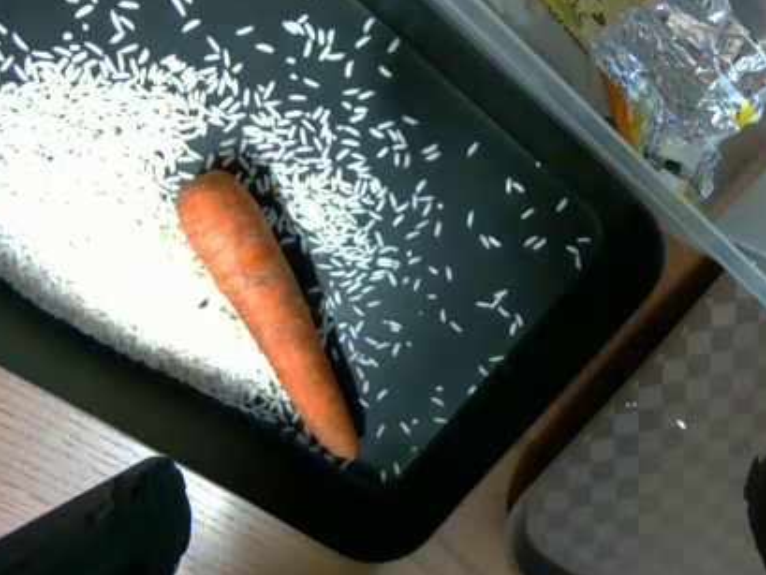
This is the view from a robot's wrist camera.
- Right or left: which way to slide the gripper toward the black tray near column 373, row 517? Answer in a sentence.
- Measured against the claw, the black tray near column 373, row 517 lies left.
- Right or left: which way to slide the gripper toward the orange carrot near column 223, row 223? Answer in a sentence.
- Measured against the claw, the orange carrot near column 223, row 223 lies left.
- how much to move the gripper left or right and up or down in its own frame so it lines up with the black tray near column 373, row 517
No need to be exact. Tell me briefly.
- Shift 4 cm to the left and 15 cm down.
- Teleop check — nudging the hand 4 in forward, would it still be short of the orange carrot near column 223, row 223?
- yes
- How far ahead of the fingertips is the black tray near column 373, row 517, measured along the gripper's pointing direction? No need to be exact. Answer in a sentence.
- In the pointing direction, the distance still to close between the jaws and the black tray near column 373, row 517 is 13 cm.
